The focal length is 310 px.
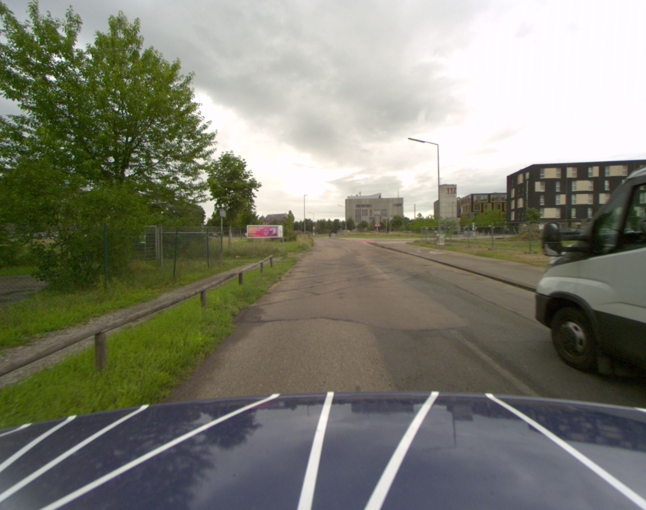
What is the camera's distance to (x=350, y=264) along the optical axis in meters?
15.7

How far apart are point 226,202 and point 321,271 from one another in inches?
364

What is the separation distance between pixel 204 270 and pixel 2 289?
6.06 meters

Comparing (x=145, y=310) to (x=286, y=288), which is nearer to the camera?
(x=145, y=310)

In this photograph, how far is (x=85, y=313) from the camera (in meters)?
6.57

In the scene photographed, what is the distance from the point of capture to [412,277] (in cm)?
1132

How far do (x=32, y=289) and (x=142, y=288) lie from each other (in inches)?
166

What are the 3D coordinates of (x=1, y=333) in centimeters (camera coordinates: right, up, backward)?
(-498, -121, -504)

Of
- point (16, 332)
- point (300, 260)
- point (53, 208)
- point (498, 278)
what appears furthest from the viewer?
point (300, 260)

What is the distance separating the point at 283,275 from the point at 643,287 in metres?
10.3

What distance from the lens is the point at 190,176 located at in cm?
1374

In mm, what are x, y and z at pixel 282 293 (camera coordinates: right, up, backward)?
(-1126, -1072, -8973)

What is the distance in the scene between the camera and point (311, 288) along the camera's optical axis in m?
9.49

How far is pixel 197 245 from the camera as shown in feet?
61.8

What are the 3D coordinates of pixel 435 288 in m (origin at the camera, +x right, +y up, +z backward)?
(3.30, -0.98, -8.93)

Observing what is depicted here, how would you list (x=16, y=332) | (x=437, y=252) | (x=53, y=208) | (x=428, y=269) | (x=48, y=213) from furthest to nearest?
(x=437, y=252)
(x=428, y=269)
(x=48, y=213)
(x=53, y=208)
(x=16, y=332)

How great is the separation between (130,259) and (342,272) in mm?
7260

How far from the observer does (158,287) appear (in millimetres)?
9570

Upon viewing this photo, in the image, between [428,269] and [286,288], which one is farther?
[428,269]

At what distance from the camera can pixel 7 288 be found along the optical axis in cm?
1072

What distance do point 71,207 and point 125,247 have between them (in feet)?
5.31

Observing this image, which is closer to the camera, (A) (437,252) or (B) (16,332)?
(B) (16,332)

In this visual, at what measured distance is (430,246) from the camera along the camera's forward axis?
27118 millimetres
